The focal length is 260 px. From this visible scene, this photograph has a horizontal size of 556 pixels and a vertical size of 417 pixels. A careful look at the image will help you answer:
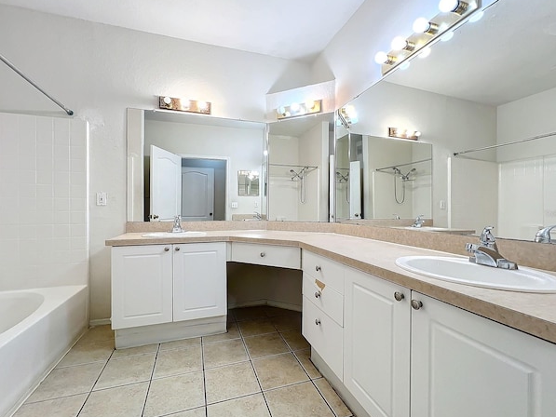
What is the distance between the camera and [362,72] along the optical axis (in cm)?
205

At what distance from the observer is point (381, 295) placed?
3.22ft

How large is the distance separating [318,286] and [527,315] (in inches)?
39.9

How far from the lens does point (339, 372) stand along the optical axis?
125 centimetres

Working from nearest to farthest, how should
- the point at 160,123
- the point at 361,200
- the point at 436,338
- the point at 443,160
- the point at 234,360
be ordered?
the point at 436,338 → the point at 443,160 → the point at 234,360 → the point at 361,200 → the point at 160,123

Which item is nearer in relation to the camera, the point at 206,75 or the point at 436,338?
the point at 436,338

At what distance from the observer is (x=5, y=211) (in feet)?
6.57

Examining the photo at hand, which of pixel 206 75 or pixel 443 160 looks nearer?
pixel 443 160

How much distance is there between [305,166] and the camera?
2500 millimetres

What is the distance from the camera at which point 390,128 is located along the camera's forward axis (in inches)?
68.0

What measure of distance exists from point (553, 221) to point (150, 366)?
2176 millimetres

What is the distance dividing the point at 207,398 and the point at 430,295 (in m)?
1.25

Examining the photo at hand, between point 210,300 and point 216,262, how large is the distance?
0.96ft

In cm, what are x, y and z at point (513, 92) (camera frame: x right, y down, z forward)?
(98, -48, 106)

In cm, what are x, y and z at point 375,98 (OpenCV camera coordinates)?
(71, -80, 187)

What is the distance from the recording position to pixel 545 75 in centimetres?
96

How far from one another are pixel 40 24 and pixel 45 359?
2.54 m

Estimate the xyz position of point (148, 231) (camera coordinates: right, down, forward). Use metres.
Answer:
(-1.15, 0.21, 2.31)

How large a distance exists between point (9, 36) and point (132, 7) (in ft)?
3.27

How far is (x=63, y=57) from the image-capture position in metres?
2.20

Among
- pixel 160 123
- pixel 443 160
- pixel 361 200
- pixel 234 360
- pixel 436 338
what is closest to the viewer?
pixel 436 338

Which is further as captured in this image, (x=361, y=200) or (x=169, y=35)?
(x=169, y=35)

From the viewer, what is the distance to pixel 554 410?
0.49 meters
